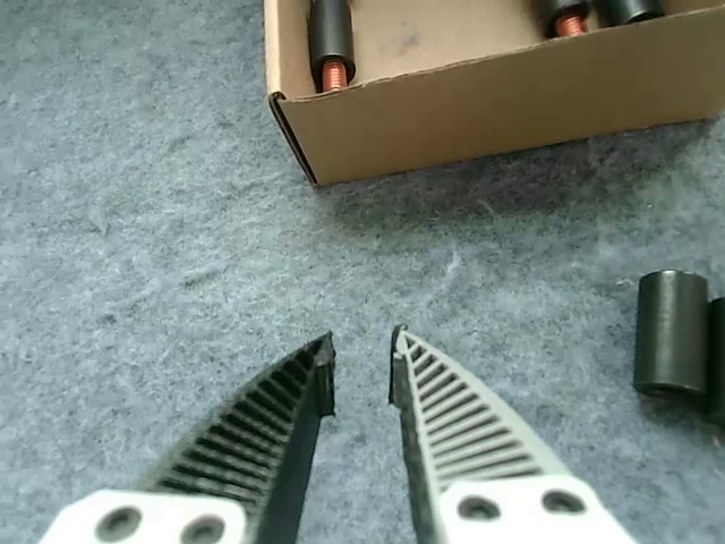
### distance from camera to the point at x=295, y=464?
9.9 cm.

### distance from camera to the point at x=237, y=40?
24.2 cm.

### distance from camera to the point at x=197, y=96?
23.3 cm.

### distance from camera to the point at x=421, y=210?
18.8 cm.

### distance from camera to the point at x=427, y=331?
17.1 cm.

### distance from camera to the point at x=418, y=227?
18.6 cm.

